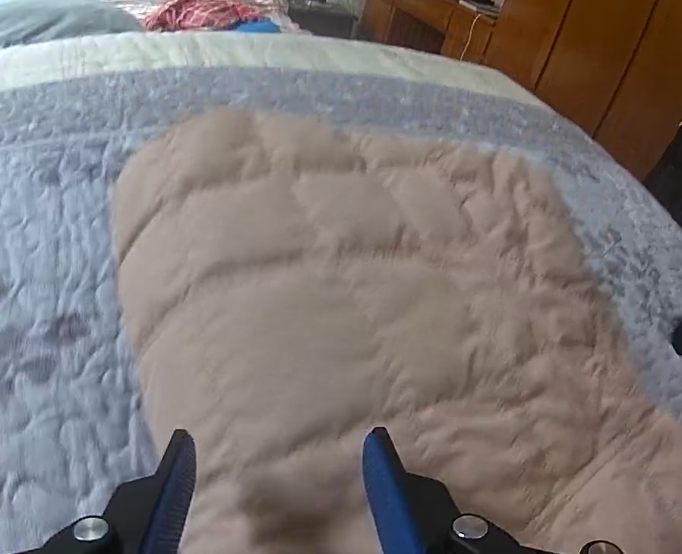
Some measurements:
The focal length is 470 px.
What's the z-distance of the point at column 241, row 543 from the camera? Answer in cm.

approx. 11.1 centimetres

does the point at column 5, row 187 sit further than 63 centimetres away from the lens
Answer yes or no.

no

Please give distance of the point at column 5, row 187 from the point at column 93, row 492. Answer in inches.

approx. 9.9 inches

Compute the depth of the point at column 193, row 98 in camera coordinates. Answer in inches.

approx. 16.9 inches

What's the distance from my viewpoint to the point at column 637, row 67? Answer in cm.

approx. 135.0 centimetres

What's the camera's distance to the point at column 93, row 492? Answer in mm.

approx. 168 millimetres

